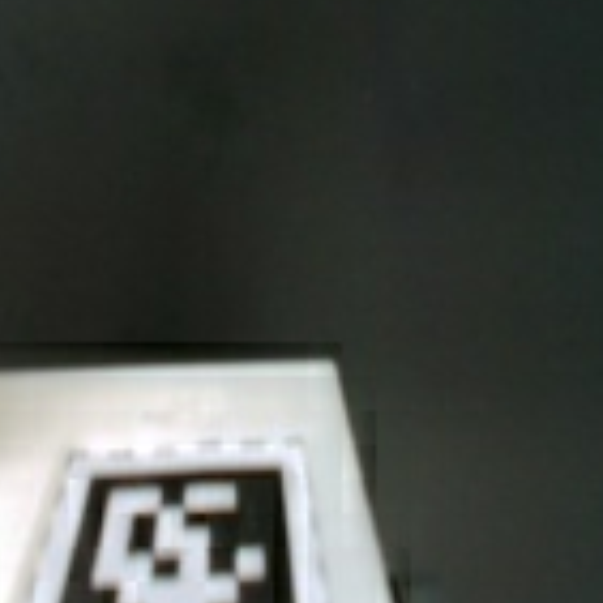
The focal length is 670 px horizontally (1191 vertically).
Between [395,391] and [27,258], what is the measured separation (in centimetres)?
7.6

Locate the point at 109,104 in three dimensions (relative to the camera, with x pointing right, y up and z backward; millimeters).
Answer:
(-37, 21, -128)

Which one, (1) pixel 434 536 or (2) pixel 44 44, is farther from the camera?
(1) pixel 434 536

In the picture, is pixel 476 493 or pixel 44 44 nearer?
pixel 44 44

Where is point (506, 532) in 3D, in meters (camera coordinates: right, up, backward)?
(0.043, -0.028, -0.149)

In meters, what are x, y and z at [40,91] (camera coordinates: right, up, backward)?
(-0.050, 0.023, -0.126)

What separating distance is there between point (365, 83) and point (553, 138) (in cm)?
3.8

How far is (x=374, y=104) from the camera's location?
0.133 m

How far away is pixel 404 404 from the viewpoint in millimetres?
143

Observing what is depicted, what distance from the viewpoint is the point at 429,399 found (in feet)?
0.470

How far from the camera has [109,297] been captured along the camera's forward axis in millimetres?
134

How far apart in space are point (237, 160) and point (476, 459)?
6.2 centimetres

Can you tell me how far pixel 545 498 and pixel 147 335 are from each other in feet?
0.282

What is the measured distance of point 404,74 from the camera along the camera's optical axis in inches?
5.21

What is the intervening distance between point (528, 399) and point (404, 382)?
2.6 cm

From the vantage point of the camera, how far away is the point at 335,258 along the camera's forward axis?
0.137m

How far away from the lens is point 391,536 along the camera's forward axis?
0.147 metres

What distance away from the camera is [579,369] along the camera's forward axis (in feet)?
0.476

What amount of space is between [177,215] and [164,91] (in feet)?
0.046

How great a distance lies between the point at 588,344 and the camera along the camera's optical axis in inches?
5.68
